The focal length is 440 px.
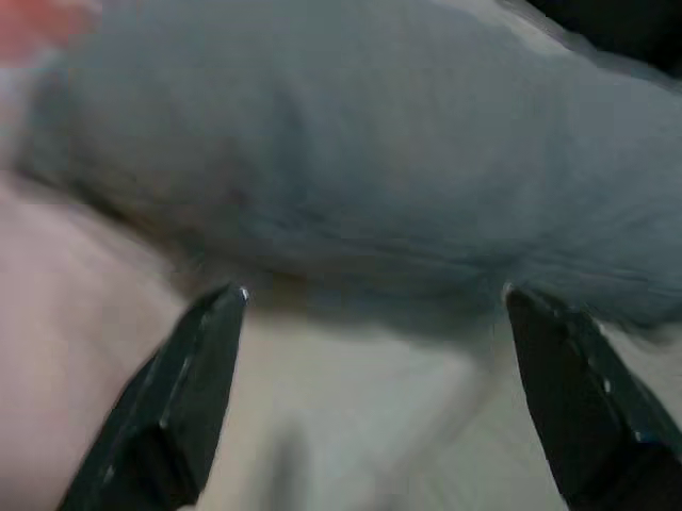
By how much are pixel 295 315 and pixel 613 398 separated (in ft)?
0.62

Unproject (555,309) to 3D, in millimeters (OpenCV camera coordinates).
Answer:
(43, 11, 90)

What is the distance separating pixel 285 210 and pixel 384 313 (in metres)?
0.11

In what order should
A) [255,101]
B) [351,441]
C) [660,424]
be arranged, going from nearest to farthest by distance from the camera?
[660,424]
[255,101]
[351,441]

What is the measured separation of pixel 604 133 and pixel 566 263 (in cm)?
5.8

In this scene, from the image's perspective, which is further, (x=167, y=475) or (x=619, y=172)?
(x=619, y=172)

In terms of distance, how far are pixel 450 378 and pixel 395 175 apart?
15.9 cm

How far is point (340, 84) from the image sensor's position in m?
0.17

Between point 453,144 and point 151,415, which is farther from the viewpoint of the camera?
point 453,144

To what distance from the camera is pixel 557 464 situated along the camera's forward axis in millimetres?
85

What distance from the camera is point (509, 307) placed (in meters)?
0.11

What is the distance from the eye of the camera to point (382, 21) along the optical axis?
177mm

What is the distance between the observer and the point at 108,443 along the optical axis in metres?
0.07

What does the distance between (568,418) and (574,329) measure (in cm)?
1.7

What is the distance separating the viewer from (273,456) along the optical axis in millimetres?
205

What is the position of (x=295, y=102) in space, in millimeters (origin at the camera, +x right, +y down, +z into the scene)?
(-18, -57, 163)

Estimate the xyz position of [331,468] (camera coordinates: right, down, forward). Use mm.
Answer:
(-6, 105, 215)

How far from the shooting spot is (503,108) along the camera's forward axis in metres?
0.18

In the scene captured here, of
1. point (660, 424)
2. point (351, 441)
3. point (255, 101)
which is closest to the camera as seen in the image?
point (660, 424)

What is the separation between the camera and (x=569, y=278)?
197mm

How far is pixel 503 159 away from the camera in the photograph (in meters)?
0.17

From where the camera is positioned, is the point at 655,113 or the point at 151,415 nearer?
the point at 151,415

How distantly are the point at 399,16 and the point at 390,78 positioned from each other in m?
0.03
